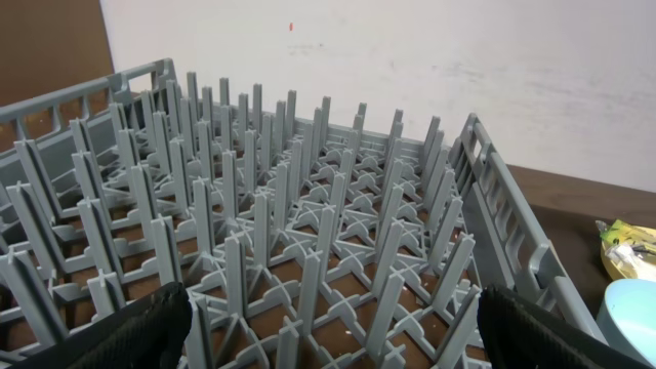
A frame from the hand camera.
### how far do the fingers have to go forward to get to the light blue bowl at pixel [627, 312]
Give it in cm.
14.4cm.

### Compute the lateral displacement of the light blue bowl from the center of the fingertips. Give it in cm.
26.5cm to the right.

